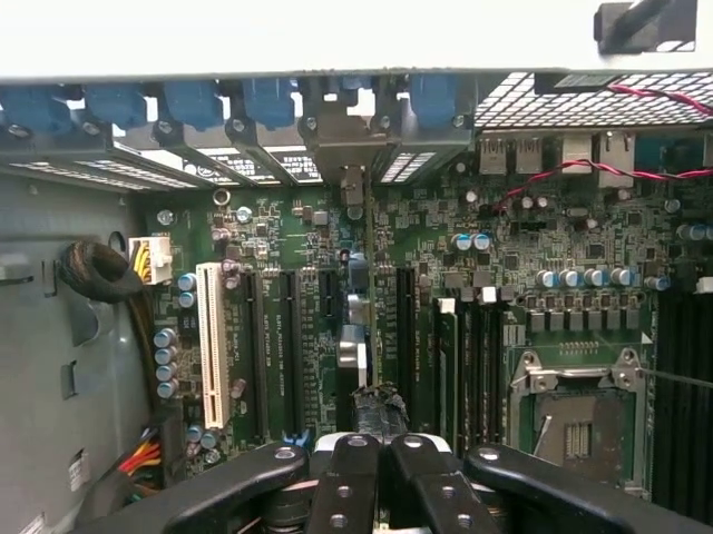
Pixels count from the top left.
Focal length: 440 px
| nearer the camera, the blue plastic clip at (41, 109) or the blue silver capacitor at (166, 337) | the blue plastic clip |
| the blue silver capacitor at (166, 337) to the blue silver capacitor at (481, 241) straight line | 17.2 centimetres |
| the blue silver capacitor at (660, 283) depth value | 23.2 centimetres |
